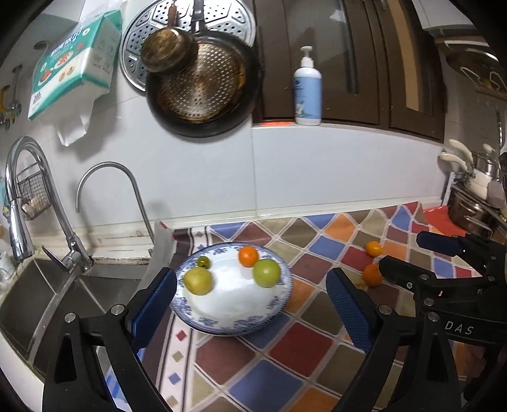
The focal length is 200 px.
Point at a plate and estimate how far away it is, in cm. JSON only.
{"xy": [238, 306], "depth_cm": 28.6}
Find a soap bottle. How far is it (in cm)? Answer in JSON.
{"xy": [307, 78], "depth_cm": 31.6}
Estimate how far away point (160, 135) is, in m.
0.35
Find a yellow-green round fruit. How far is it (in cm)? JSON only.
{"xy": [198, 279], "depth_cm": 29.3}
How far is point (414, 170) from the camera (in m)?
0.42
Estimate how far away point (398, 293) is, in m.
0.26
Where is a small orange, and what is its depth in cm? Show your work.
Location: (247, 255)
Endpoints: (248, 245), (248, 267)
Apparent size = 267 - 245 = 22 px
True size: about 4.0 cm
Depth = focal length * true size / apparent size = 200 * 4.0 / 22 = 36.4 cm
